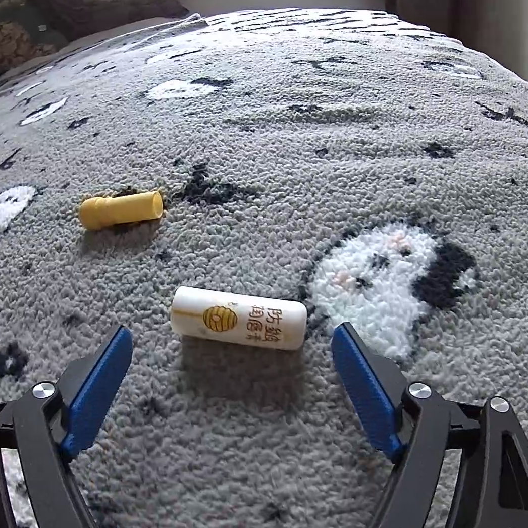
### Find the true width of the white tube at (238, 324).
roughly 20 millimeters

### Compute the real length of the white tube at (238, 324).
roughly 53 millimeters

